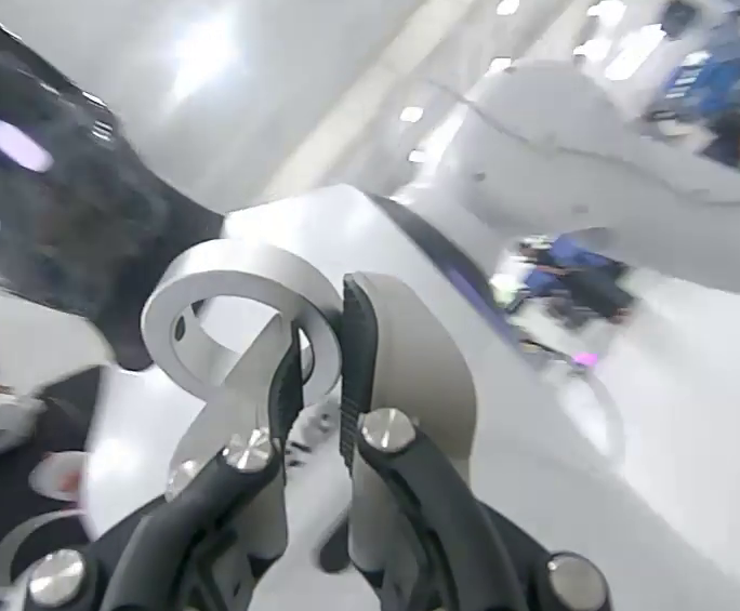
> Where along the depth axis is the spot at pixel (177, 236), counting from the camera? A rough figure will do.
roughly 36 centimetres
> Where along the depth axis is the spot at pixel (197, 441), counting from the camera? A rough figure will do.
roughly 9 centimetres
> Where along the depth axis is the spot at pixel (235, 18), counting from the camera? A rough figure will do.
roughly 404 centimetres
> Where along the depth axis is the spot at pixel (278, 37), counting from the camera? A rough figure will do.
roughly 431 centimetres
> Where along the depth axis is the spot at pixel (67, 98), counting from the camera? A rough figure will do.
roughly 32 centimetres
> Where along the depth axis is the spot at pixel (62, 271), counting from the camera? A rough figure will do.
roughly 32 centimetres
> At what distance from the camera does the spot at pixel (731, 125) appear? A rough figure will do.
roughly 447 centimetres
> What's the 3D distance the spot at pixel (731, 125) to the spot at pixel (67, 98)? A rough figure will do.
roughly 541 centimetres
